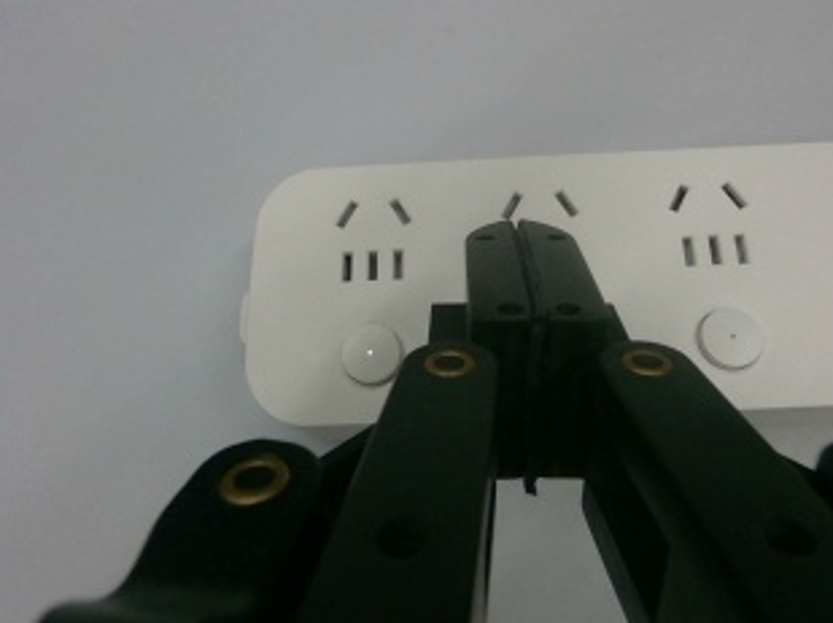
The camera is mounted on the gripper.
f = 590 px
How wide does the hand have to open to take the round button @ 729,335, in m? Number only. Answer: 0.015
